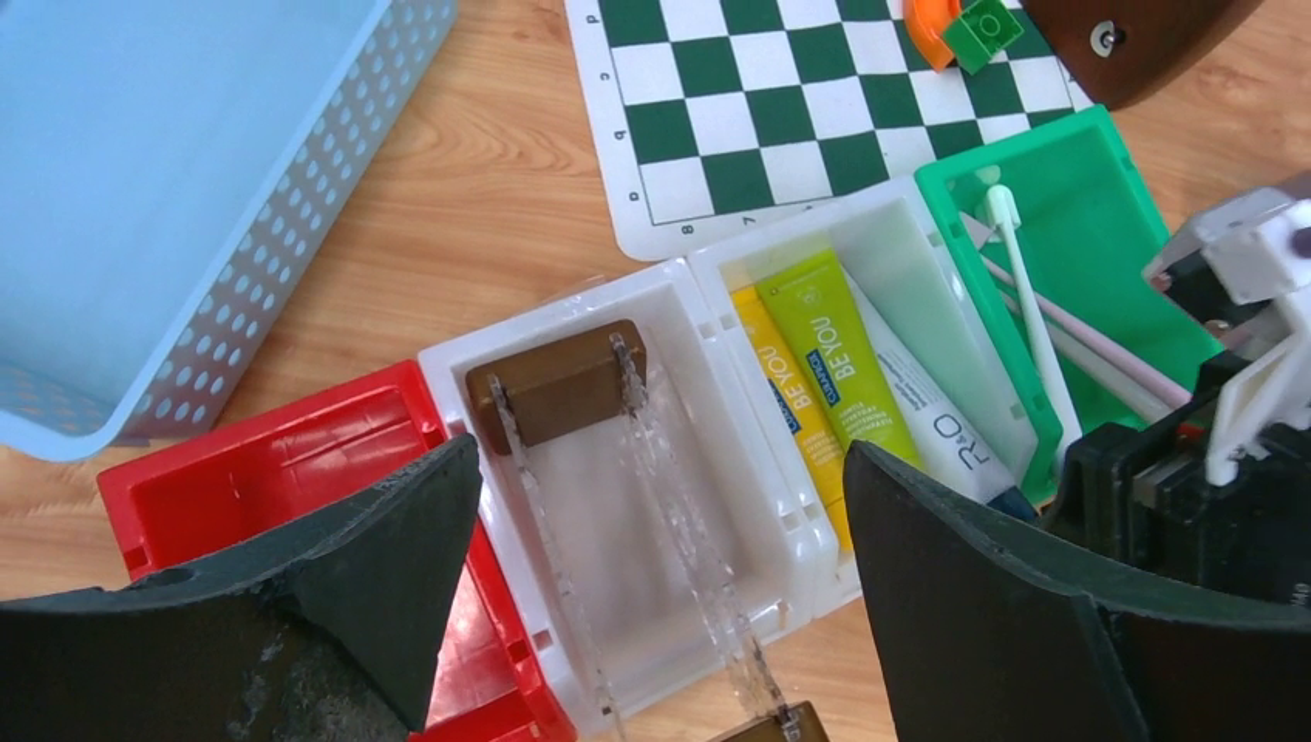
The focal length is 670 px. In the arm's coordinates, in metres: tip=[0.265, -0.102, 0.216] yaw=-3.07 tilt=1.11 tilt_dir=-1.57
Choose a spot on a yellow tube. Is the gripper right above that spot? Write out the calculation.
Yellow tube: pixel (821, 444)
Spot straight below the gripper: (598, 492)
Error right in the picture ≈ 0.103 m
Error up in the picture ≈ 0.024 m
Picture right, in the arm's axes = (cos(yaw), sin(yaw)) = (cos(-3.07), sin(-3.07)) = (-0.997, -0.072)
Picture up, in the arm's axes = (-sin(yaw), cos(yaw)) = (0.072, -0.997)
Move = error right × picture right + error up × picture up = 0.103 × (-0.997, -0.072) + 0.024 × (0.072, -0.997) = (-0.101, -0.031) m
Goal = tip + move = (0.265, -0.102) + (-0.101, -0.031) = (0.164, -0.133) m
Length of the move = √((-0.101)² + (-0.031)²) = 0.106 m
Lined up (within 0.02 m)? 0.106 ≥ 0.02, so no
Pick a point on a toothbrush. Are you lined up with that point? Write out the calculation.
Toothbrush: pixel (1004, 212)
Spot straight below the gripper: (598, 492)
Error right in the picture ≈ 0.224 m
Error up in the picture ≈ 0.162 m
Picture right, in the arm's axes = (cos(yaw), sin(yaw)) = (cos(-3.07), sin(-3.07)) = (-0.997, -0.072)
Picture up, in the arm's axes = (-sin(yaw), cos(yaw)) = (0.072, -0.997)
Move = error right × picture right + error up × picture up = 0.224 × (-0.997, -0.072) + 0.162 × (0.072, -0.997) = (-0.212, -0.178) m
Goal = tip + move = (0.265, -0.102) + (-0.212, -0.178) = (0.053, -0.280) m
Length of the move = √((-0.212)² + (-0.178)²) = 0.277 m
Lined up (within 0.02 m)? 0.277 ≥ 0.02, so no
